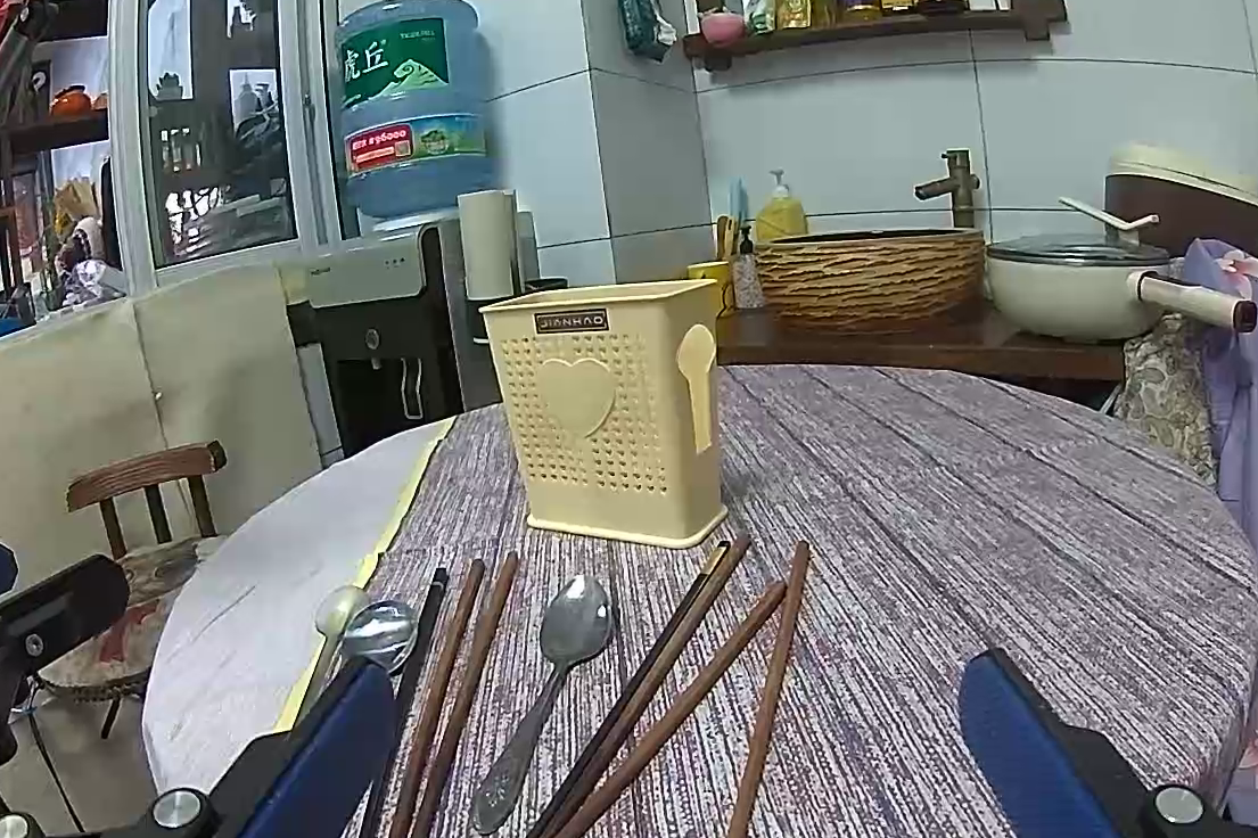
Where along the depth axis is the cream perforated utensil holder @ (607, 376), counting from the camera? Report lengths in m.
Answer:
Approx. 0.407m
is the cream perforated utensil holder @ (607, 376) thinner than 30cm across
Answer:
Yes
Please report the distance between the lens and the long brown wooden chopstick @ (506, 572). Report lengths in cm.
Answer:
Approx. 41.0cm
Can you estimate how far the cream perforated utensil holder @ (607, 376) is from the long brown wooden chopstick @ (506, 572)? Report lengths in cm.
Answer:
Approx. 13.2cm
